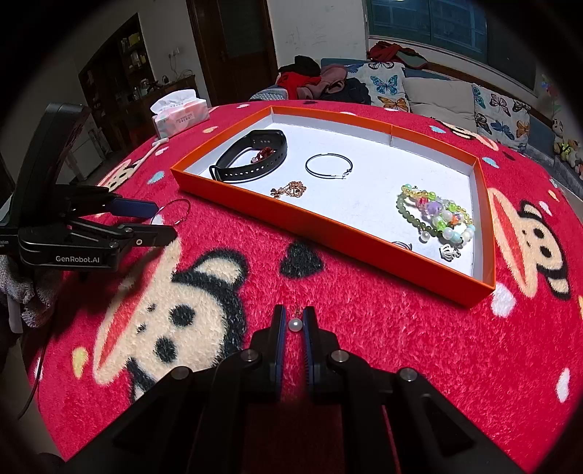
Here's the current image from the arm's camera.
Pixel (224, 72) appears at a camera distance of 1740 millimeters.
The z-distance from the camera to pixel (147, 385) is 103 millimeters.
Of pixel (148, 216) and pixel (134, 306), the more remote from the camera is pixel (148, 216).
